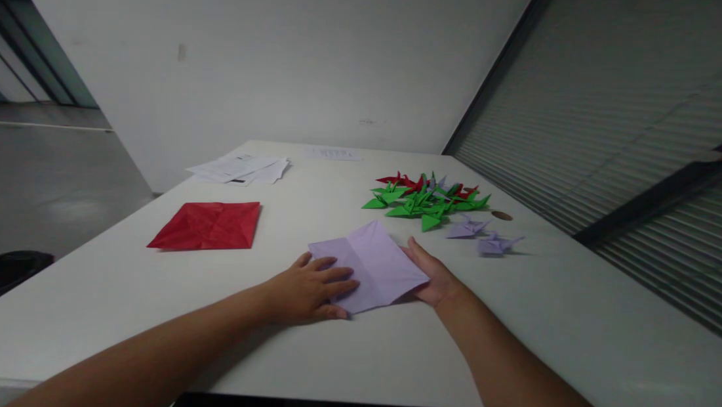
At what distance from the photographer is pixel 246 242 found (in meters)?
0.430

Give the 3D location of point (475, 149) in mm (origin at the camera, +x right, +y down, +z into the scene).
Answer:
(530, -346, 1072)

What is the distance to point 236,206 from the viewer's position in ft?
1.690

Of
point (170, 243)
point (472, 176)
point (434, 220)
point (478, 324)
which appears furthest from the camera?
point (472, 176)

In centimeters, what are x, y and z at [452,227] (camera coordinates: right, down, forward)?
(23.3, 8.2, 60.1)

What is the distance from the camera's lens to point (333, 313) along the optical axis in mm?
336

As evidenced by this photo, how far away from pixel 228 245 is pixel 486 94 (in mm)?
1326

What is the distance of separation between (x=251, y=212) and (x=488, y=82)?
1.266 m

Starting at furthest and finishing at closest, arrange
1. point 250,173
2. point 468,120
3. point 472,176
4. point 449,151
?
1. point 449,151
2. point 468,120
3. point 472,176
4. point 250,173

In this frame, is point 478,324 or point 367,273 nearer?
point 478,324

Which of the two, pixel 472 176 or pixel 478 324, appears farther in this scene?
pixel 472 176

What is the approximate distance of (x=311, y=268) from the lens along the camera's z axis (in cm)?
38.5

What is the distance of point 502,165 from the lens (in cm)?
95.7

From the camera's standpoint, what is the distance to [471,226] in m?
0.596

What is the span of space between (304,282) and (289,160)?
2.129ft

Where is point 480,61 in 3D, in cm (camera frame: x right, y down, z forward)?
(55.3, -88.8, 103.7)

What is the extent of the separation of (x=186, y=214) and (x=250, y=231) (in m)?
0.177

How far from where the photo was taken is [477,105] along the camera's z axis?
1073mm

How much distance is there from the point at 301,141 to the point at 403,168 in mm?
599

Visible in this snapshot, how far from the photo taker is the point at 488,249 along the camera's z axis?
21.63 inches

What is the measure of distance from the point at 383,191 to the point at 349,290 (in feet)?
1.333

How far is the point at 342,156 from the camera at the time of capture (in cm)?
97.1

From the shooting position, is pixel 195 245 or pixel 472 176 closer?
pixel 195 245
